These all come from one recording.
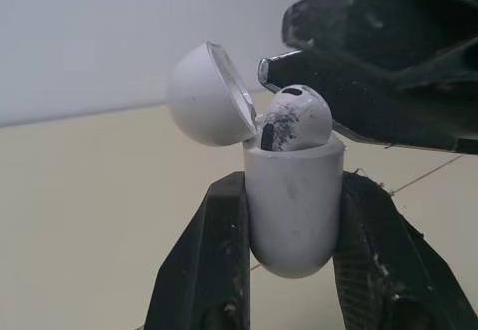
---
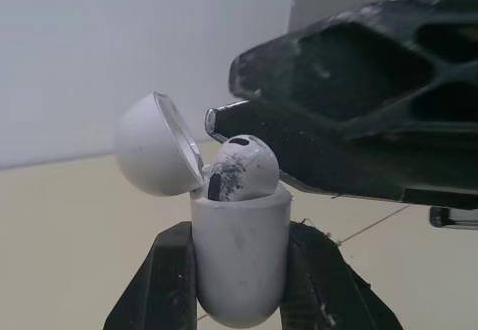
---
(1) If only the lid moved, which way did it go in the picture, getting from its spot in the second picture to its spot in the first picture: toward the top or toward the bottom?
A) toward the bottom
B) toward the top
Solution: B
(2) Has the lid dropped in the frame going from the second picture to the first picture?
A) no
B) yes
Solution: A
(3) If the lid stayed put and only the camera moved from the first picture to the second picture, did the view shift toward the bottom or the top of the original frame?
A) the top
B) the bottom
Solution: A
